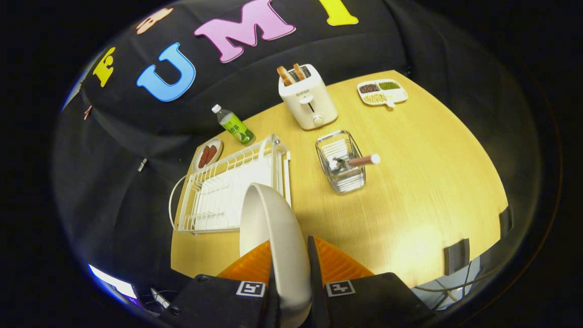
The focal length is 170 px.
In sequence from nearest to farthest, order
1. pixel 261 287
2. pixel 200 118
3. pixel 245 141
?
pixel 261 287, pixel 245 141, pixel 200 118

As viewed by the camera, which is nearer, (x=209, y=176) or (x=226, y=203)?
(x=226, y=203)

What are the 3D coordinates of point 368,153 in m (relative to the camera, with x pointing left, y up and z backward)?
(-0.175, 0.030, -0.354)

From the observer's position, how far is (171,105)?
63.8cm

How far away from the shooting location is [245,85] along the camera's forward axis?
64.1cm

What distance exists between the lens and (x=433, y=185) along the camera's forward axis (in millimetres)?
236

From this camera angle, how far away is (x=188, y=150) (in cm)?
91.5

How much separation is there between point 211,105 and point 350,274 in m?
0.850

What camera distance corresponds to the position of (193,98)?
63.9 cm

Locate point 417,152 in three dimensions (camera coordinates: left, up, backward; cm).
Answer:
(-27.8, 3.5, -29.3)

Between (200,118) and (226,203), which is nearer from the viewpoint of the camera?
(226,203)

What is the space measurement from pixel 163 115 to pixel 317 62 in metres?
0.818

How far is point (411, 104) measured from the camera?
369mm

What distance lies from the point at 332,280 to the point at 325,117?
1.441ft

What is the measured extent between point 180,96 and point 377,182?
87.7 cm

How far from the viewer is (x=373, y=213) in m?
0.271

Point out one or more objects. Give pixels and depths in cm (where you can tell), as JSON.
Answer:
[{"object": "basket", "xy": [340, 161], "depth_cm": 35.5}, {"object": "worktop", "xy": [415, 186], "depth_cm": 25.6}, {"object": "plate", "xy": [275, 238]}, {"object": "dish rack", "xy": [226, 192], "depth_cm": 49.3}, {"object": "cream toaster", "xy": [308, 102], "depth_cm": 38.1}, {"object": "green-labelled bottle", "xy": [234, 126], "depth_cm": 52.2}]

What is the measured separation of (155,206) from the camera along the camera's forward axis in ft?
2.329
